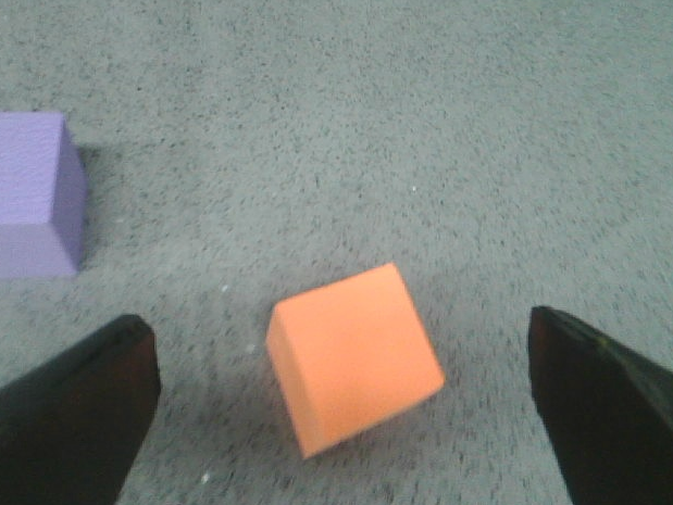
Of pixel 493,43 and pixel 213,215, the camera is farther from pixel 493,43.
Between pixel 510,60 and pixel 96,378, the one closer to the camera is pixel 96,378.
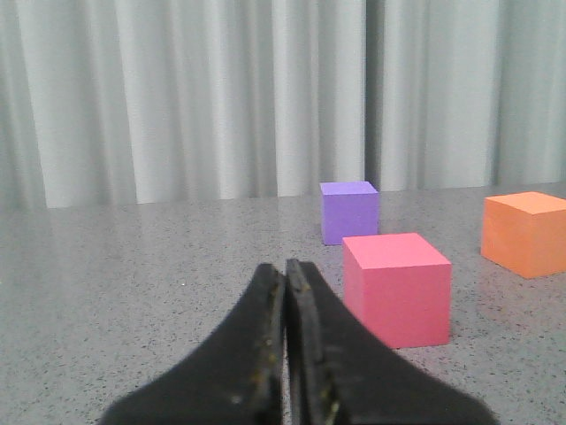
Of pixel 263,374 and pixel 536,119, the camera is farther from pixel 536,119.
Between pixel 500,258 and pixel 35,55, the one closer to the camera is pixel 500,258.
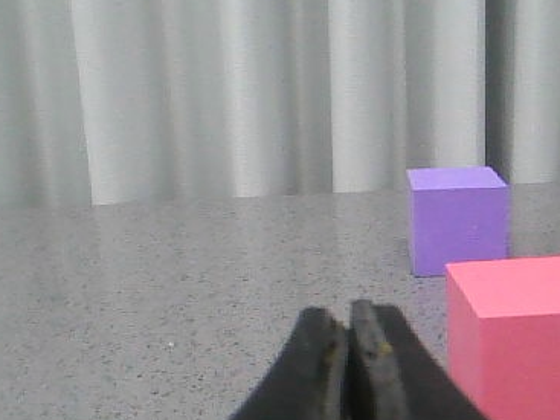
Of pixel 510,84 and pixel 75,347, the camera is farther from pixel 510,84.
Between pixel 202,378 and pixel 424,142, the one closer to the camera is pixel 202,378.
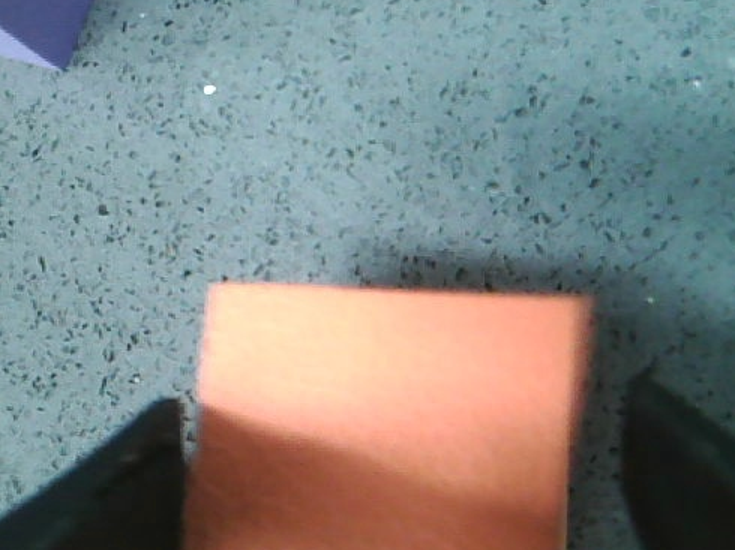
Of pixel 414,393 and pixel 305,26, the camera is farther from pixel 305,26.
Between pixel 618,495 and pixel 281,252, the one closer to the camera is pixel 618,495.
